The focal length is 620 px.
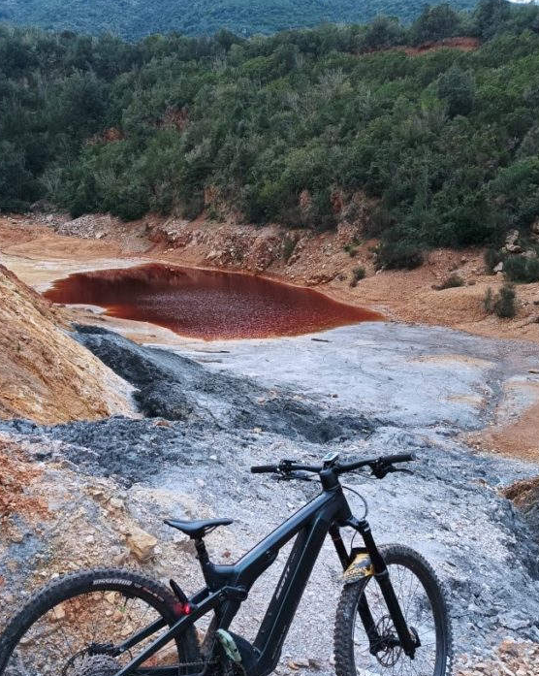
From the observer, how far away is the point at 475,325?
20.9 meters

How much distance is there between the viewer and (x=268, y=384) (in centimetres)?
1286

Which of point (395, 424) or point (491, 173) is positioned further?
point (491, 173)

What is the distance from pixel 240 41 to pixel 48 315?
52.8m

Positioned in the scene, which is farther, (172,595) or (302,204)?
(302,204)

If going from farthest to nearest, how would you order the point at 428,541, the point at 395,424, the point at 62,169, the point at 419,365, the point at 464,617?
the point at 62,169, the point at 419,365, the point at 395,424, the point at 428,541, the point at 464,617

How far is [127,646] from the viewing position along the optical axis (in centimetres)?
206

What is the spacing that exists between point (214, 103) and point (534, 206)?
88.0 ft

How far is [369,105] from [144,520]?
3604cm

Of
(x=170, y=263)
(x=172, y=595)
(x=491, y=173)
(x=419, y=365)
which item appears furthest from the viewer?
(x=170, y=263)

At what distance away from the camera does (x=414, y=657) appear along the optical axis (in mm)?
2667

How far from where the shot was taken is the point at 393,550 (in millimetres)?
2561

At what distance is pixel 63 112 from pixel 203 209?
21005mm

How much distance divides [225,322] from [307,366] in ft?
24.2

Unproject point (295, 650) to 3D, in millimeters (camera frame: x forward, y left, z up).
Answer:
(2842, -122, -1473)

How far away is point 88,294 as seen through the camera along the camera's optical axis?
86.5ft

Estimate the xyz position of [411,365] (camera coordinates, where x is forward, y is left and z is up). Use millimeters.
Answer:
(15628, -3519, -693)

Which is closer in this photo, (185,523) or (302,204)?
(185,523)

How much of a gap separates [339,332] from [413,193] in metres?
12.4

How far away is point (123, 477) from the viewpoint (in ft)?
12.9

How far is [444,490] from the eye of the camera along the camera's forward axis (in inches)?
225

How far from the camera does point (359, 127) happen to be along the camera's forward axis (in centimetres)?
3519

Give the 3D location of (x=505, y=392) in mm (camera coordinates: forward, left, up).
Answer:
(13525, -5040, -1180)
